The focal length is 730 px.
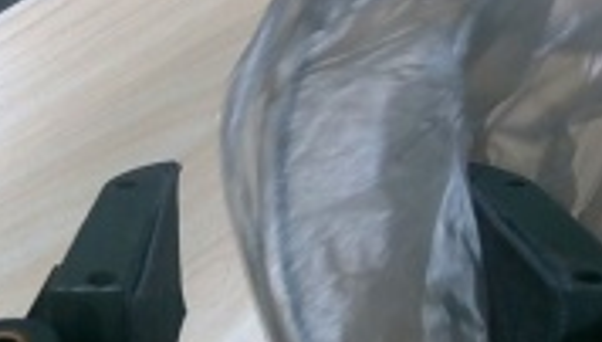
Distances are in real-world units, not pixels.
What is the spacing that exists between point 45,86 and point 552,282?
28.5cm

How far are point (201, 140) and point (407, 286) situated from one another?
0.222 metres

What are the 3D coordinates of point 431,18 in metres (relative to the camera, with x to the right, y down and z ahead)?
(0.023, -0.027, 0.130)

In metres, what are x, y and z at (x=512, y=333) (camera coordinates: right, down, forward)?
(0.023, 0.018, 0.082)

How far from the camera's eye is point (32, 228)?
28.2 cm

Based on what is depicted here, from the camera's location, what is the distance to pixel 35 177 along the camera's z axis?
0.964ft

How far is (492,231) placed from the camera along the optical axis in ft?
0.289

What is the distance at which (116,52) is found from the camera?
329mm

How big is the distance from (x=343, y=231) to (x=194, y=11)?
26.5 centimetres

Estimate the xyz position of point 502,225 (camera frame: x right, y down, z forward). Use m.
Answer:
(0.023, 0.006, 0.087)

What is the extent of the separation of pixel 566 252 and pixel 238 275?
20.4cm

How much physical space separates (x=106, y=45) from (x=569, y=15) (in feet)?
0.750

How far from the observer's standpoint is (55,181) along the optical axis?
293mm

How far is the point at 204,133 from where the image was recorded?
30.7 centimetres

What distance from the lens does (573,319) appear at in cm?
7.3

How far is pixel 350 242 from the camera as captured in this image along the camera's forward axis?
0.314ft

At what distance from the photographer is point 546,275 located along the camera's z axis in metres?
0.076
